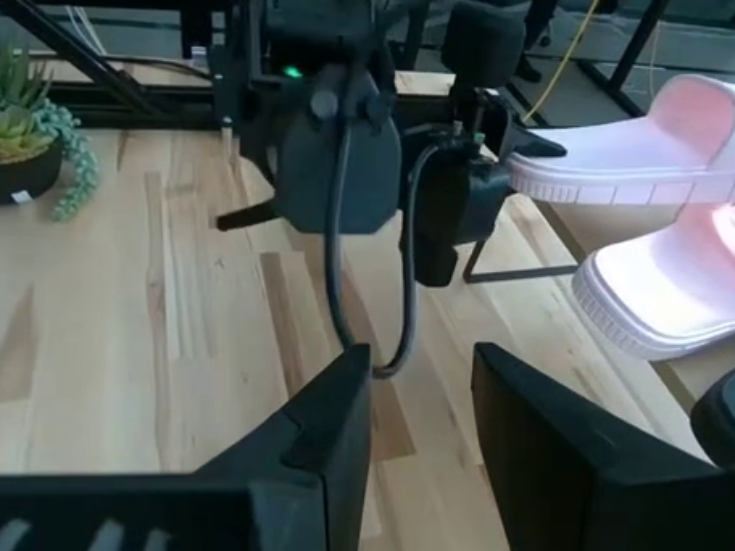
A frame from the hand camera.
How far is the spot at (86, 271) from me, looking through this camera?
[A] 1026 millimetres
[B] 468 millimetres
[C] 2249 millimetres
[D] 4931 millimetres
[B]
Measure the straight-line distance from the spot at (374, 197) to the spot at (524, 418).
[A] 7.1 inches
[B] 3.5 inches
[A]
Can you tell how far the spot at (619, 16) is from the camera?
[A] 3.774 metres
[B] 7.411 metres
[A]
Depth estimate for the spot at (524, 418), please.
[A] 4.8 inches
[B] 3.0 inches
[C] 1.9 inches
[B]
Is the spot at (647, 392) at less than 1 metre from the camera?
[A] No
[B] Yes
[B]
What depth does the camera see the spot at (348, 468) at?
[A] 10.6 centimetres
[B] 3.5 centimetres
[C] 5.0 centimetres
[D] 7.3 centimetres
[D]
